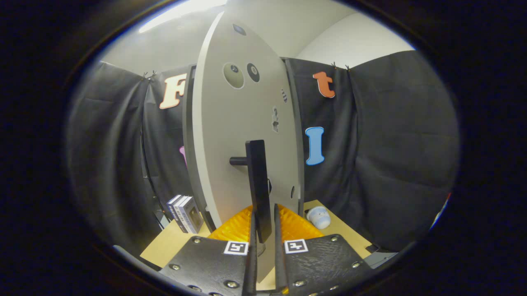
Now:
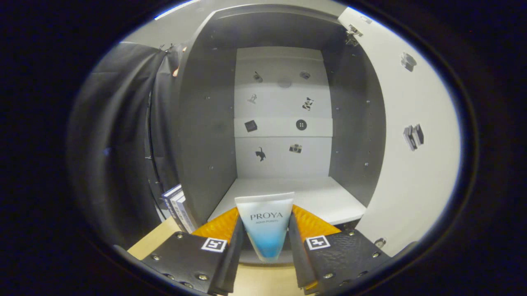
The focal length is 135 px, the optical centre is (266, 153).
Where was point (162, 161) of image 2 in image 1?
[158, 179]
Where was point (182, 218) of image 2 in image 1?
[182, 220]
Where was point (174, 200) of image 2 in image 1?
[176, 206]
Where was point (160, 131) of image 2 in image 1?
[154, 157]
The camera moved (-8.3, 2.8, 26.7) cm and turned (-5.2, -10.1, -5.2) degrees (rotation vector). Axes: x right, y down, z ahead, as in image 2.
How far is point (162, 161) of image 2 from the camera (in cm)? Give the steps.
Match in image 1: (158, 179)
Lens distortion: too large to triangulate
Depth by eye ≈ 53.5 cm
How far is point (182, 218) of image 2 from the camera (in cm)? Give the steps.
Match in image 1: (182, 220)
Lens distortion: too large to triangulate
Depth by eye ≈ 39.9 cm
